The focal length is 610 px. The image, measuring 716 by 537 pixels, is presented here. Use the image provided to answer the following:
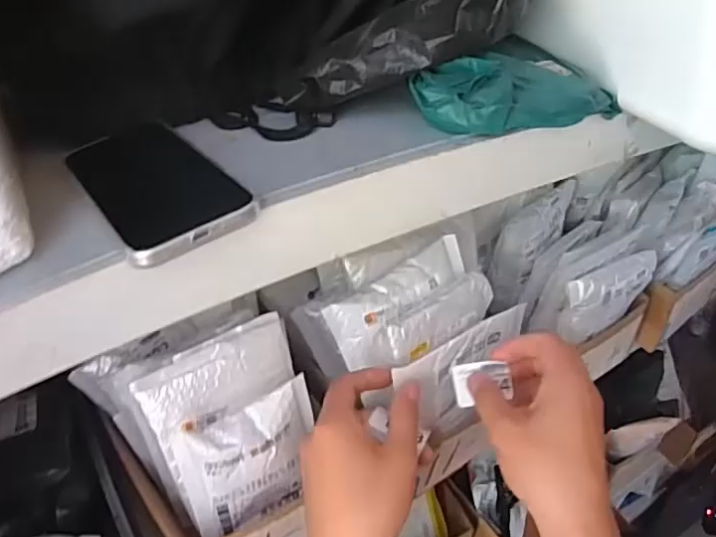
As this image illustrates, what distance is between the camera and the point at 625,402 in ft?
2.50

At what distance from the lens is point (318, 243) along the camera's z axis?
343 millimetres

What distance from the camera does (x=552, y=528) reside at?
305mm

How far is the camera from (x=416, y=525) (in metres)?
0.69

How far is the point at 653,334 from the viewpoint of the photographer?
605mm

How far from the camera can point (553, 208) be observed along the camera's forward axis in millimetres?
565

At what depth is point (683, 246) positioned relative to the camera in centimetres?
55.7

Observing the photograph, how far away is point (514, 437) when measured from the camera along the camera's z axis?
34.1 centimetres

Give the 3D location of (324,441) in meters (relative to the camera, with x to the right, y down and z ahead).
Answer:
(-0.020, 0.105, 0.362)

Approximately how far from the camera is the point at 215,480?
0.38 metres
